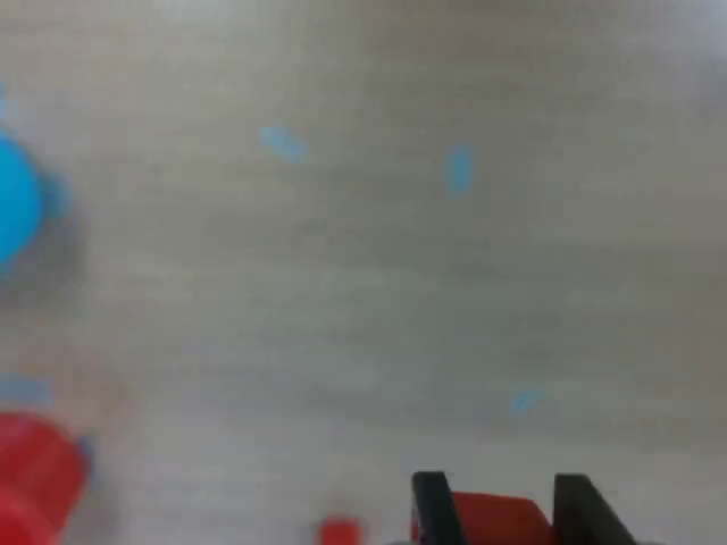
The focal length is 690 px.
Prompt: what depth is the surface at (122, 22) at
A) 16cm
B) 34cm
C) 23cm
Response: B) 34cm

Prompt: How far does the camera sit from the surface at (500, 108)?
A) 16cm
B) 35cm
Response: B) 35cm

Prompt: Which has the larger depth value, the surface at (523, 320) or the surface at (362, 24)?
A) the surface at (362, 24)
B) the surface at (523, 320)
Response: B) the surface at (523, 320)

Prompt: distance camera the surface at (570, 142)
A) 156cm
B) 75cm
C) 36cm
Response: C) 36cm

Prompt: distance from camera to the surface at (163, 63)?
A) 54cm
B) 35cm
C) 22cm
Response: B) 35cm

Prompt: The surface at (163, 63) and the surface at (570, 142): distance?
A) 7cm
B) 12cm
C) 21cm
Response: C) 21cm

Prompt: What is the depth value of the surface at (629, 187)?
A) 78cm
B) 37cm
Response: B) 37cm

